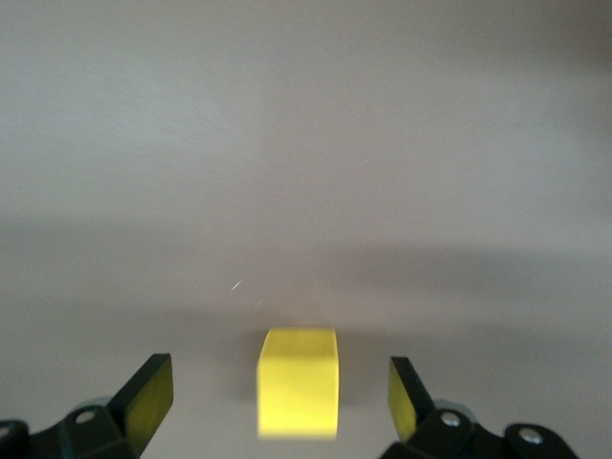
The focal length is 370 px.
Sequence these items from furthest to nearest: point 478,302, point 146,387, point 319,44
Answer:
point 478,302 > point 319,44 > point 146,387

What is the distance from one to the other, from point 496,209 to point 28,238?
333 millimetres

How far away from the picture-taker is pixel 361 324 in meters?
0.267

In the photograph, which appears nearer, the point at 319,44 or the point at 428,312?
the point at 319,44

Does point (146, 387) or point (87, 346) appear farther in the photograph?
point (87, 346)

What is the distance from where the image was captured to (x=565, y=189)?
0.823 feet

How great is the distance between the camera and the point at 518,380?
0.269 metres

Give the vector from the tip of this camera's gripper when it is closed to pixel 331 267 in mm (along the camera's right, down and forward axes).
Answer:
(27, -34, 98)

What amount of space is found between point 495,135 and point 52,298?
0.336 m

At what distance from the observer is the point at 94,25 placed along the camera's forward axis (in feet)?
0.800

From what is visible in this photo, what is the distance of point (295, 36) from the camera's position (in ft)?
0.795

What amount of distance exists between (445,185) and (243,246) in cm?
14.6

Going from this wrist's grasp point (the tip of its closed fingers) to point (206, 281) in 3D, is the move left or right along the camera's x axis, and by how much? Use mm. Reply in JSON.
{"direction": "left", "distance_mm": 63}

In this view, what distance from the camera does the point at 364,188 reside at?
0.834 feet

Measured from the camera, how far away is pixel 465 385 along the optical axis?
27.1cm

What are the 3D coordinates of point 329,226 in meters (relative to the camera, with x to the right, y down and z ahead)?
(0.015, -0.003, 0.258)

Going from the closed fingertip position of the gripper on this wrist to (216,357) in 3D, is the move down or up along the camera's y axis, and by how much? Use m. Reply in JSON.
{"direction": "down", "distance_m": 0.034}

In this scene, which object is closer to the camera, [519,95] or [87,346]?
[519,95]

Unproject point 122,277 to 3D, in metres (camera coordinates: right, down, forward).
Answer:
(-0.134, 0.034, 0.266)

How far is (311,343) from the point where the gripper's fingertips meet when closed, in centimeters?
8.7

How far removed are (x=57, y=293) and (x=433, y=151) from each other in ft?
0.941

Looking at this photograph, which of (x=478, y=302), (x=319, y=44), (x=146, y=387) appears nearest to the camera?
(x=146, y=387)

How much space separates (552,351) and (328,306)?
0.545ft

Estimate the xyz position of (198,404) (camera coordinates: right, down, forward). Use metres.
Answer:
(-0.083, 0.131, 0.278)

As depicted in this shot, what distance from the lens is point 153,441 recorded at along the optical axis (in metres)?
0.283

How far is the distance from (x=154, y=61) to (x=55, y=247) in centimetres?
14.9

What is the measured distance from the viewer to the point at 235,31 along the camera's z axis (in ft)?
0.796
